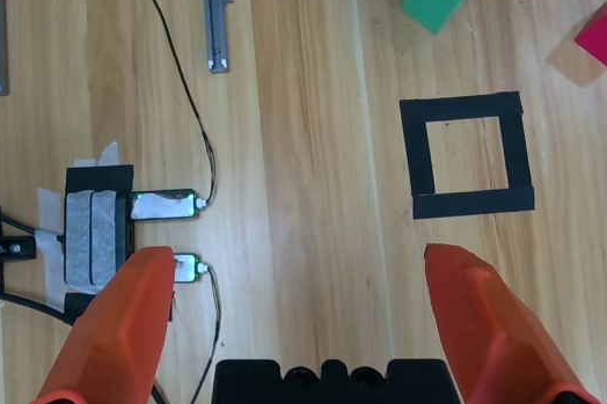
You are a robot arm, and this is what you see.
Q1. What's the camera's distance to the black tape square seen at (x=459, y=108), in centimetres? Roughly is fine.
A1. 38

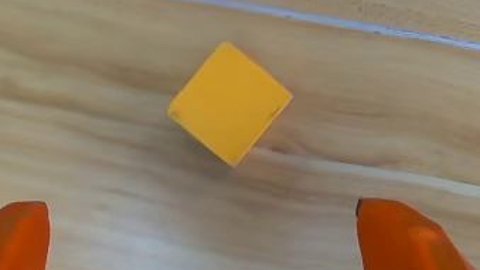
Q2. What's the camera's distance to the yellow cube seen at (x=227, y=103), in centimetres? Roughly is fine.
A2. 24

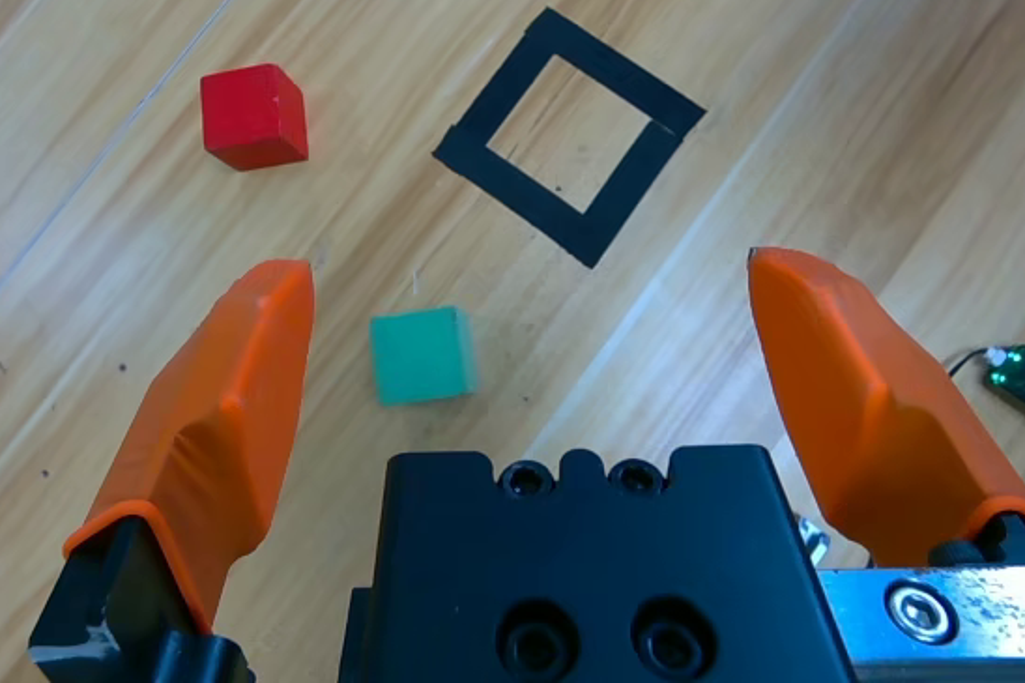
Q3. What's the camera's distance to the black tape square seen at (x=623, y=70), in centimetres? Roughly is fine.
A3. 39

